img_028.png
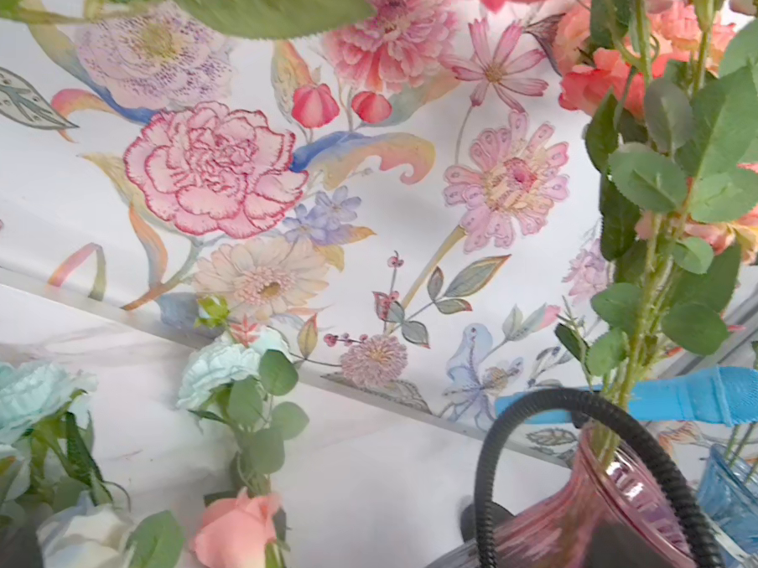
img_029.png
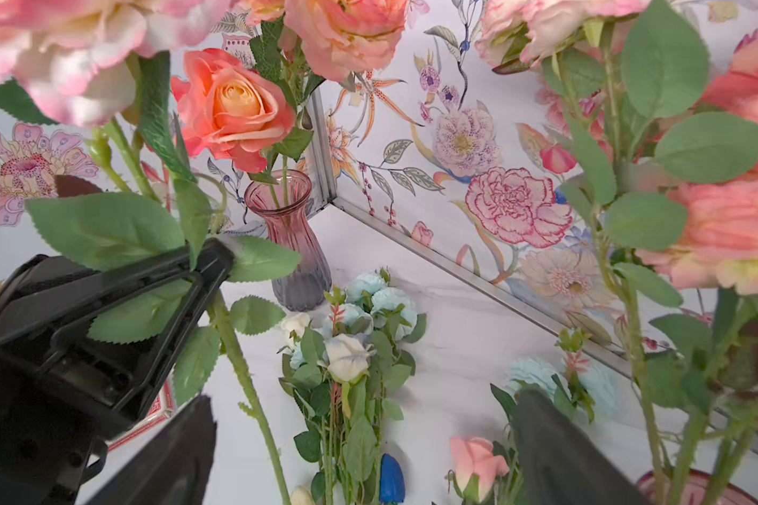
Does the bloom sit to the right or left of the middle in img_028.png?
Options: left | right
right
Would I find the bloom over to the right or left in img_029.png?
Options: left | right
left
